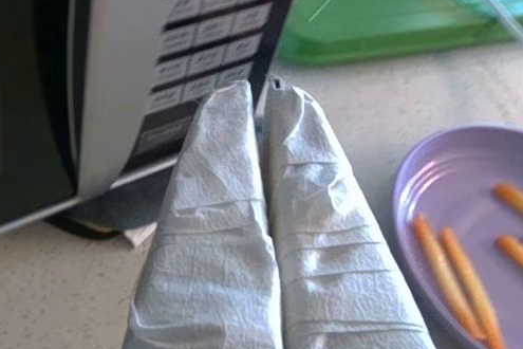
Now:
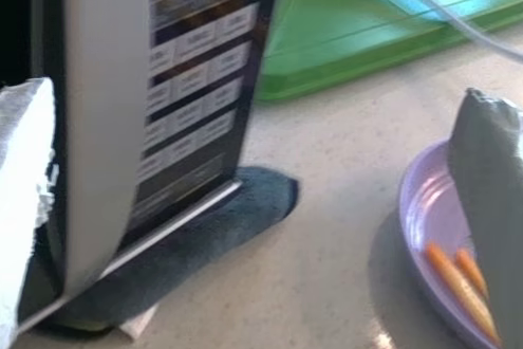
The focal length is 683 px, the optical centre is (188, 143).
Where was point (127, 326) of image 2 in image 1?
[130, 233]
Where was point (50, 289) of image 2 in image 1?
[68, 187]
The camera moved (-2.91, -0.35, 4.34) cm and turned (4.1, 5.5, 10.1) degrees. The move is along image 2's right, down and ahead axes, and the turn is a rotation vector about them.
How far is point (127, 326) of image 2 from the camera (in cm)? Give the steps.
Same point in image 1: (130, 233)
Lens distortion: small
With the camera's turn undone = (130, 233) rotated by (-4.1, -5.5, -10.1) degrees = (84, 299)
Parallax in x = 84 - 127 = -43 px
Pixels from centre = 84 - 188 = -104 px
Depth = (focal length * move right - pixels from centre * move ahead) / parallax = (683 * (-2.91) - (-104) * 4.34) / (-43) = (-1987.53 - (-451.36)) / (-43) = -1536.17 / (-43) = 35.7 cm
